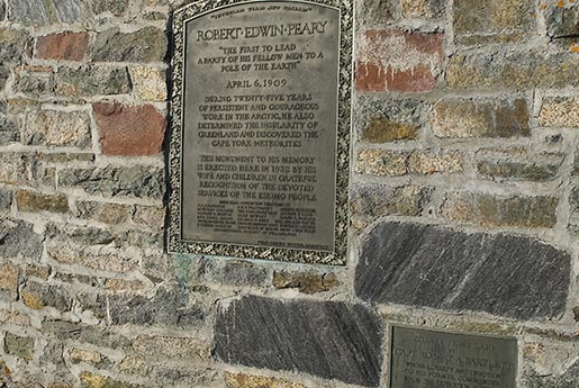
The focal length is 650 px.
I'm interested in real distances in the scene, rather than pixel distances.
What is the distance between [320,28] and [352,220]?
87 centimetres

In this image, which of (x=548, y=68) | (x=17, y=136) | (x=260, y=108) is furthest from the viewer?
(x=17, y=136)

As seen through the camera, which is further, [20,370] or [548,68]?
[20,370]

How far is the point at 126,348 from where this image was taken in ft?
11.0

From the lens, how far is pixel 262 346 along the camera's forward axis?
307 centimetres

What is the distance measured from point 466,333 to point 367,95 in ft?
3.57

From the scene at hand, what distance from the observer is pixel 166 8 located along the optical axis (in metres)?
3.22

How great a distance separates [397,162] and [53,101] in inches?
75.8

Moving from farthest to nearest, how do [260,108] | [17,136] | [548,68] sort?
[17,136] → [260,108] → [548,68]

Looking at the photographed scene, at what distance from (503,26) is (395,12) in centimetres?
45

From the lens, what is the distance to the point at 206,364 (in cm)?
320

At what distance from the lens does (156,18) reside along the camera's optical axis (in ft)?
10.6

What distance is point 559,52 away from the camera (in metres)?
2.55

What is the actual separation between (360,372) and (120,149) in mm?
1620

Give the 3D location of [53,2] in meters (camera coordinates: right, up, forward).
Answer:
(-1.28, 1.03, 3.51)

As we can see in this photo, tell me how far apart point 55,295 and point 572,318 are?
101 inches

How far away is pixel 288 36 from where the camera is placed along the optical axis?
9.80 feet

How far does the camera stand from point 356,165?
2.86 meters

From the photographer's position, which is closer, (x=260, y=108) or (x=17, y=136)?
(x=260, y=108)

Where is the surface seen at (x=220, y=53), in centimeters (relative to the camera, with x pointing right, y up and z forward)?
(-33, 68, 314)

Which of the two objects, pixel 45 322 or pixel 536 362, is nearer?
pixel 536 362

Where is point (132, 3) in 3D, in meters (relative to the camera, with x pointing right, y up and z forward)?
(-0.80, 0.96, 3.30)

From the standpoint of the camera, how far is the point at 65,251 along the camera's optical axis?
138 inches
